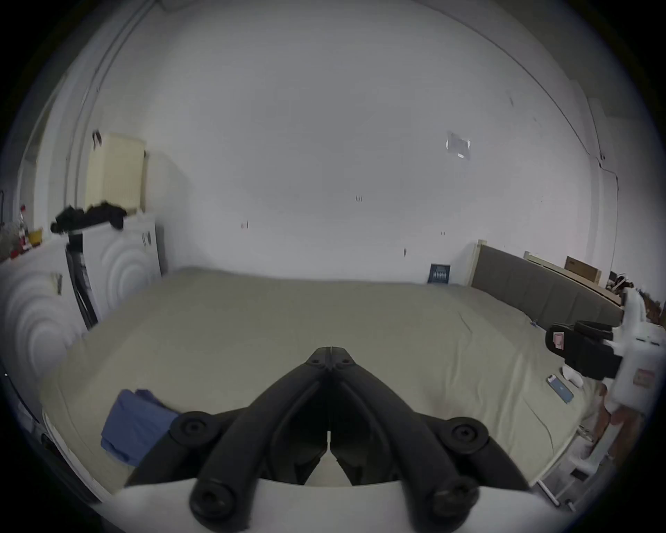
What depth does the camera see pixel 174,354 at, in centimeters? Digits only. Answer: 39.5
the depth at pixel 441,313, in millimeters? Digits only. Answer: 798
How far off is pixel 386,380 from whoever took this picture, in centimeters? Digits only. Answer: 43.7
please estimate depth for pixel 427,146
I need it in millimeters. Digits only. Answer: 997
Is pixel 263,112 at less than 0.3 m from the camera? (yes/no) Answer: No
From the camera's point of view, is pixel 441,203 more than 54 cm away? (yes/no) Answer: Yes
